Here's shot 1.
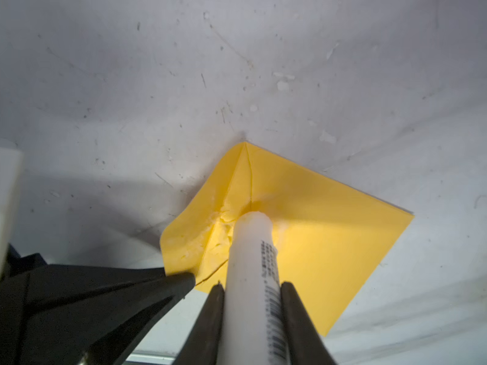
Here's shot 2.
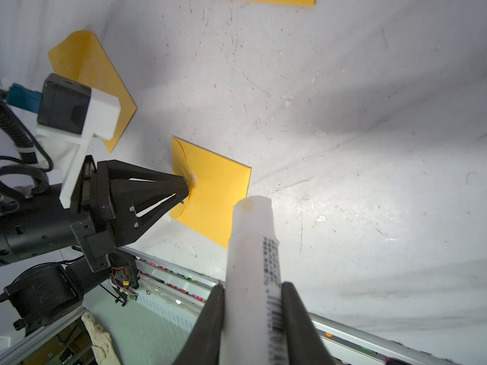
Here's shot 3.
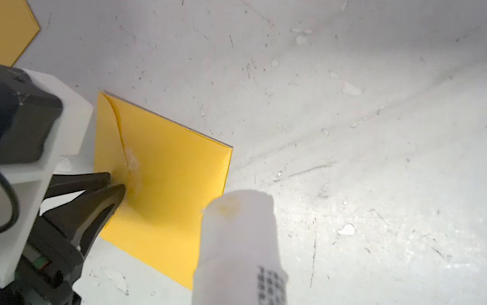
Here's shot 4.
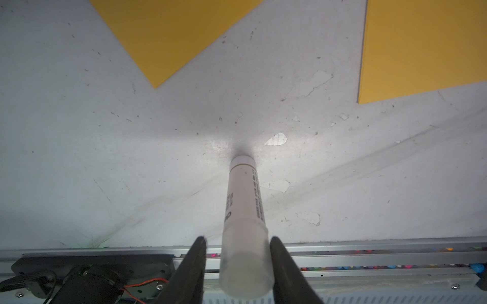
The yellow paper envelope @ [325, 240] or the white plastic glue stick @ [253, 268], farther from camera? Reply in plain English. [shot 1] Checking the yellow paper envelope @ [325, 240] against the white plastic glue stick @ [253, 268], the farther from the camera turns out to be the yellow paper envelope.
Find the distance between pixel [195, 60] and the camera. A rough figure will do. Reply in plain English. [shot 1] From where the picture was taken, pixel [195, 60] is about 105 millimetres away.
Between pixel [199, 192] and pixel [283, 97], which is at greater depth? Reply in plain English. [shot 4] Of pixel [199, 192] and pixel [283, 97], the one sitting further away is pixel [199, 192].
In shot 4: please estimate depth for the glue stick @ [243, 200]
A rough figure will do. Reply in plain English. The estimated depth of the glue stick @ [243, 200] from the camera is 106 millimetres.
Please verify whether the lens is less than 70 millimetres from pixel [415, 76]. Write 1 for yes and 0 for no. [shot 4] 0
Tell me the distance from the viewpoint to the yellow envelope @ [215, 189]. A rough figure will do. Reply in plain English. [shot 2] Relative to the camera, the yellow envelope @ [215, 189] sits at a depth of 243 millimetres.
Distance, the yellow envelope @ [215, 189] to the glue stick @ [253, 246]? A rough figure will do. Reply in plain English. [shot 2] The straight-line distance between the yellow envelope @ [215, 189] and the glue stick @ [253, 246] is 158 millimetres.
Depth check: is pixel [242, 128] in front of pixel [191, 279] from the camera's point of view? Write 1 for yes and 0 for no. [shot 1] 1
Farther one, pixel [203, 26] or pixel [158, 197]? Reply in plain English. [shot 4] Depth comparison of pixel [203, 26] and pixel [158, 197]: the farther is pixel [158, 197].
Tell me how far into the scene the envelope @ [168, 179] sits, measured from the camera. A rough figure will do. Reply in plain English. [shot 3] Measured from the camera, the envelope @ [168, 179] is 264 millimetres away.
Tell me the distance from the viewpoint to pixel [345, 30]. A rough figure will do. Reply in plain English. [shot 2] From where the picture was taken, pixel [345, 30] is about 138 millimetres away.
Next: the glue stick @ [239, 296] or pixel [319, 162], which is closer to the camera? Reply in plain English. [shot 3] Of the glue stick @ [239, 296] and pixel [319, 162], nearest the camera position is the glue stick @ [239, 296].
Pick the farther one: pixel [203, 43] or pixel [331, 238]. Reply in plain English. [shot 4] Comparing pixel [203, 43] with pixel [331, 238], the object at greater depth is pixel [331, 238].
